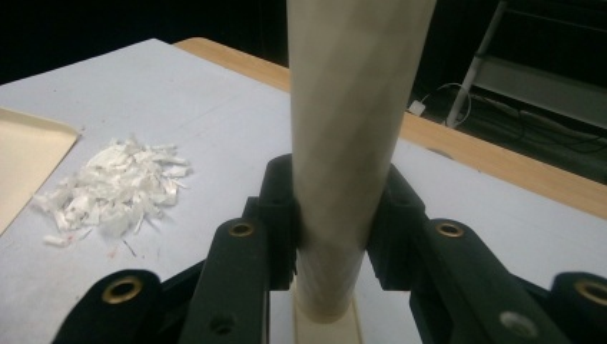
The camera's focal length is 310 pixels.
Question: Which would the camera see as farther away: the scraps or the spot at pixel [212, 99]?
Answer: The spot at pixel [212, 99].

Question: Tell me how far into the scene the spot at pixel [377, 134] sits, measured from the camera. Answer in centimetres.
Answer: 7 cm.

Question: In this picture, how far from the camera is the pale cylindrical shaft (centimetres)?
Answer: 7 cm.

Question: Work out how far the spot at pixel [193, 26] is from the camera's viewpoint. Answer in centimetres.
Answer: 111 cm.

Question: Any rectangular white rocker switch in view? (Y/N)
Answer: N.

